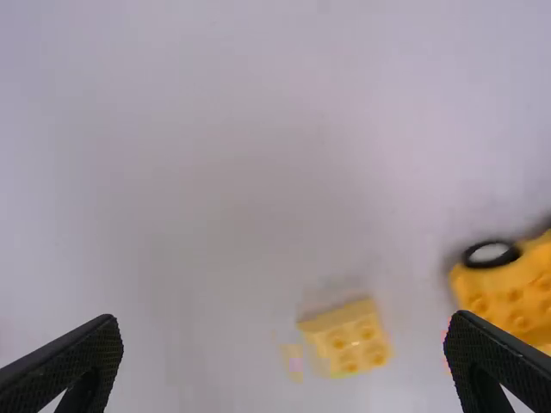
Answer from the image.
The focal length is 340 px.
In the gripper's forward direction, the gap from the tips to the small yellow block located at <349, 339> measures 0.065m.
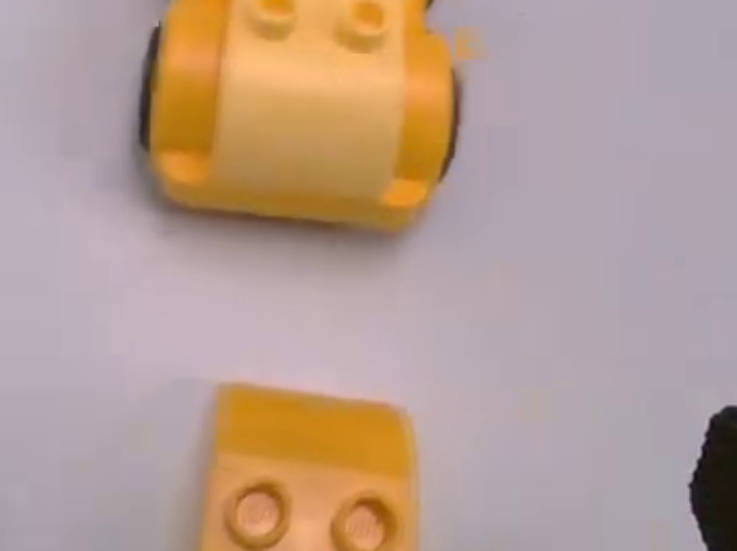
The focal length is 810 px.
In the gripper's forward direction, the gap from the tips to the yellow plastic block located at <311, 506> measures 0.013m.
